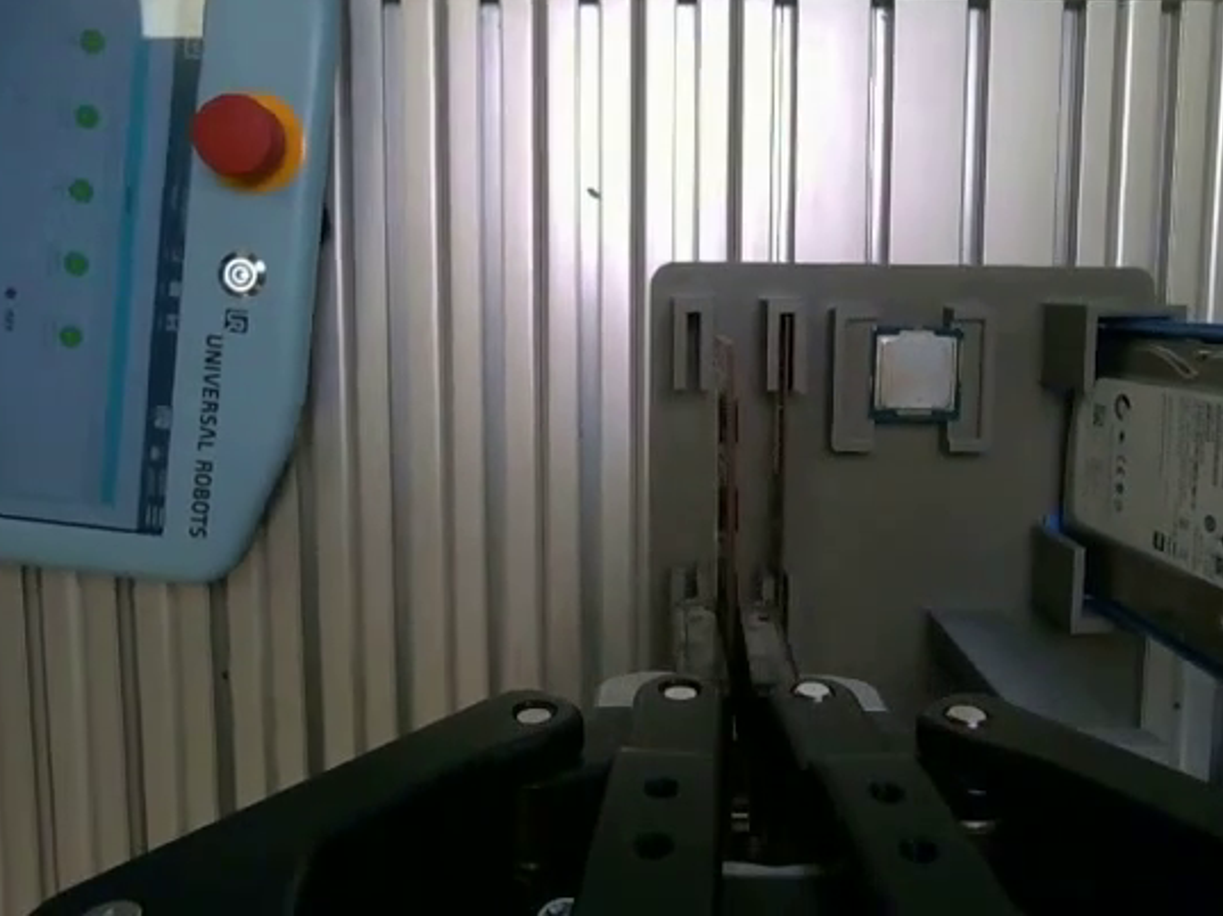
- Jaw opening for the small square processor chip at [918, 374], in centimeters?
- I'd estimate 3.4cm.
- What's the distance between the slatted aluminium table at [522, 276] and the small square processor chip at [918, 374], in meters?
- About 0.164m.
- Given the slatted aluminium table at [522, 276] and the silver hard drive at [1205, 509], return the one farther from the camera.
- The slatted aluminium table.
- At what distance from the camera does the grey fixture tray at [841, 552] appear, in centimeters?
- 37.1cm or so.
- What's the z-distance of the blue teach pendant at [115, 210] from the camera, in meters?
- I'd say 0.336m.
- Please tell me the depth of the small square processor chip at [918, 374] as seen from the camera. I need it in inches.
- Somewhere near 13.9in.
